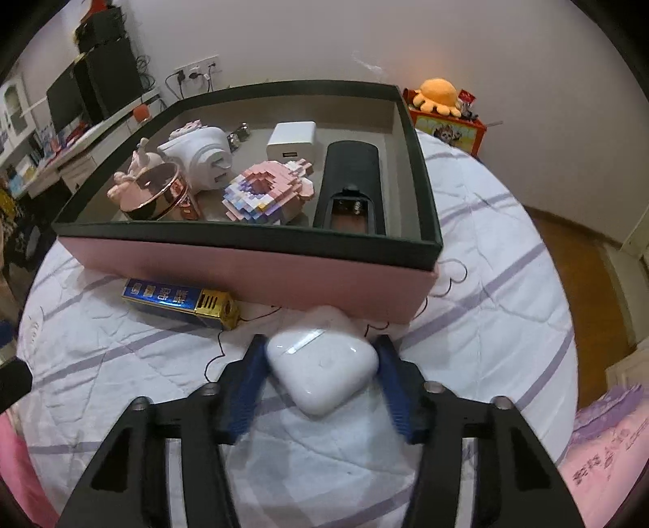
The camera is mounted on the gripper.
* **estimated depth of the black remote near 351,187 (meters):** 0.155
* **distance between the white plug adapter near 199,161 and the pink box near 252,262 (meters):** 0.106
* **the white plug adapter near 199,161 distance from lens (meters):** 0.148
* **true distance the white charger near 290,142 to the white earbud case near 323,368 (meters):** 0.172
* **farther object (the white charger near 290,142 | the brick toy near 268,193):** white charger
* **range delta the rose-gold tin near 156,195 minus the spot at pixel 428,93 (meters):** -0.555
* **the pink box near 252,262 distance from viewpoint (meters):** 0.101
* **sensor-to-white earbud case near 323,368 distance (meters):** 0.098
